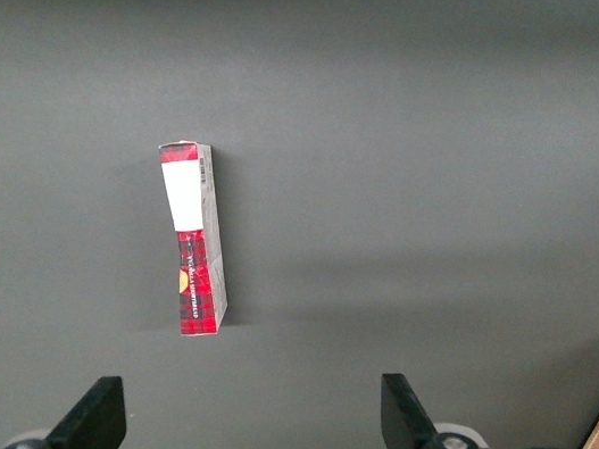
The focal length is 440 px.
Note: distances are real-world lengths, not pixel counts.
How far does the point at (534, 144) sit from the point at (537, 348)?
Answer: roughly 26.3 centimeters
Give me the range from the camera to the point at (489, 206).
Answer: Roughly 54.9 centimeters.
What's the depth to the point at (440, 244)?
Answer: The depth is 55.4 centimeters.
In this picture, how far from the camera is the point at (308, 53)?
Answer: Somewhere near 51.0 centimeters.
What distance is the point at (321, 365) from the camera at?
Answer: Looks like 57.6 centimeters.
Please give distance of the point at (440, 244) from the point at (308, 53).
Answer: 27.9 centimeters
